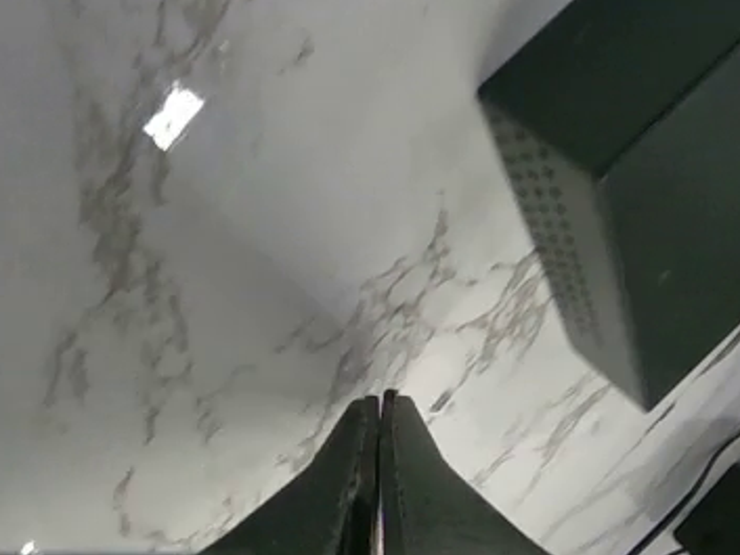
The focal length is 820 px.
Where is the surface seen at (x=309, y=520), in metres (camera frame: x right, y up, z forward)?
(-0.007, -0.027, 0.090)

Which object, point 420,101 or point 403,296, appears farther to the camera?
point 403,296

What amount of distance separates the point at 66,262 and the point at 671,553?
0.47 m

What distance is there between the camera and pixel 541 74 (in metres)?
0.12

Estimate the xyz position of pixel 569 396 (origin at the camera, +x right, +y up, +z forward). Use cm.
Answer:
(5.5, -3.3, 22.5)

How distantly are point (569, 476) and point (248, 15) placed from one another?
0.711ft

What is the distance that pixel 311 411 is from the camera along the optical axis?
14.8 centimetres

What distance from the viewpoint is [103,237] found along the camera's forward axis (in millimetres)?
98

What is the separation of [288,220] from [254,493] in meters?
0.06

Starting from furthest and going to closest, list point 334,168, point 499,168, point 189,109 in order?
point 499,168, point 334,168, point 189,109

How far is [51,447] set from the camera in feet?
0.37

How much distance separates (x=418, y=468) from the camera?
10.8 centimetres

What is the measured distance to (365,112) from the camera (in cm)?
11.2

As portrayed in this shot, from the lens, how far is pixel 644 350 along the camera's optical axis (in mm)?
162

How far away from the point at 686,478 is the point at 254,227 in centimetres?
34.3

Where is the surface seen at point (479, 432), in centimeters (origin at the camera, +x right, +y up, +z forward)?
(2.7, -3.8, 20.1)

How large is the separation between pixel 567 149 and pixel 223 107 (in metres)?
0.05

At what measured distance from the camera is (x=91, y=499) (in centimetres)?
12.5

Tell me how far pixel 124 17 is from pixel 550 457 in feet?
0.65

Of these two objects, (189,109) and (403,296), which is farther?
(403,296)

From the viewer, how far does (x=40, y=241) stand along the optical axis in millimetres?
93

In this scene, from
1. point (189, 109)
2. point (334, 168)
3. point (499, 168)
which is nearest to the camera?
point (189, 109)

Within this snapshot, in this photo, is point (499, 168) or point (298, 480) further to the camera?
point (499, 168)
